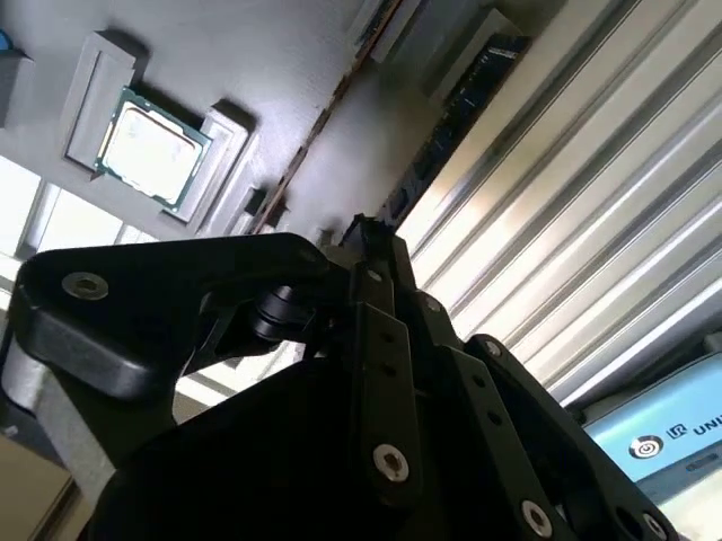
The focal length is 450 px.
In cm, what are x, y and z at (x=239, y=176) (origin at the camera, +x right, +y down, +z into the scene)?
(-5.2, -4.1, 19.4)

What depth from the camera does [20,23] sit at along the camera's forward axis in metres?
0.17

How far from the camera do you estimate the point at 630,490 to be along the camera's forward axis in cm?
8.3

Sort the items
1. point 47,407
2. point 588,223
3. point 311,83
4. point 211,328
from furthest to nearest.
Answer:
point 588,223 → point 311,83 → point 211,328 → point 47,407

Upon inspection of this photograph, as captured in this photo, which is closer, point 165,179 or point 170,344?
point 170,344

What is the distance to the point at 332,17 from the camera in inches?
6.51

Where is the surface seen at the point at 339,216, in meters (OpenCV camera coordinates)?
(-0.009, -0.024, 0.204)

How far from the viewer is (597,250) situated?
0.721ft

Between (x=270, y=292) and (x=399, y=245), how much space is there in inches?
2.27

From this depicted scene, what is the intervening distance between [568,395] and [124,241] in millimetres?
262

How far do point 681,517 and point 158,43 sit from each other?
385 mm

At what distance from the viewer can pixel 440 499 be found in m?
0.07

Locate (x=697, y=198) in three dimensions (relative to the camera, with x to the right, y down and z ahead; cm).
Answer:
(15.8, -3.3, 20.6)

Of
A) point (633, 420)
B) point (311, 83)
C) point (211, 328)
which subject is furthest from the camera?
point (633, 420)

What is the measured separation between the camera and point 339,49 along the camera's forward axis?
0.17 meters

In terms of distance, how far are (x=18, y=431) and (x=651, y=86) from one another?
0.23m

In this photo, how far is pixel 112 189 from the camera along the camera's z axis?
0.647 ft

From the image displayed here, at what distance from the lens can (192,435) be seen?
0.211 ft

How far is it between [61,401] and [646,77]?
0.22m

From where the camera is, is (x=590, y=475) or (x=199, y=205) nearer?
(x=590, y=475)

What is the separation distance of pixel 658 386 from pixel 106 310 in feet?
0.85

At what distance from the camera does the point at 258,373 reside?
10.30 inches

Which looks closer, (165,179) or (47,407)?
(47,407)
